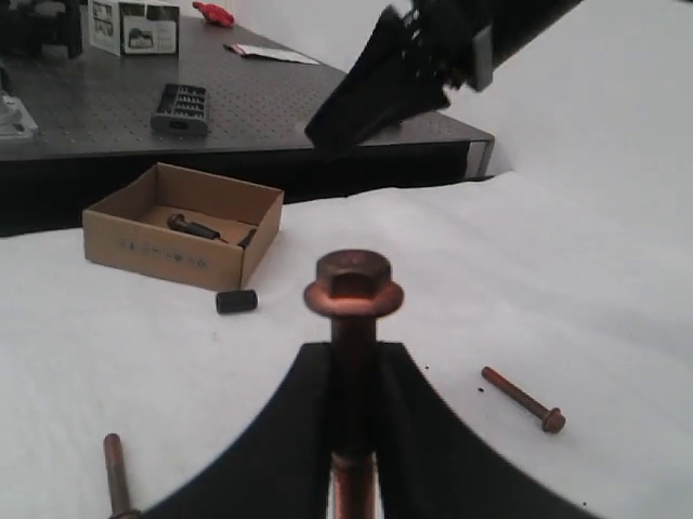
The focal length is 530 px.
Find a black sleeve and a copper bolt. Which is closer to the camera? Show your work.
Black sleeve: at (236, 301), depth ≈ 45.1 cm
Copper bolt: at (353, 294), depth ≈ 10.0 cm
Comparison: 10.0 < 45.1
Closer: copper bolt
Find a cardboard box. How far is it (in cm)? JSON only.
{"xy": [162, 252], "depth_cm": 46.9}
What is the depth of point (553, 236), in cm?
71.0
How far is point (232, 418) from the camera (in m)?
0.35
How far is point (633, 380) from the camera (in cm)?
46.0
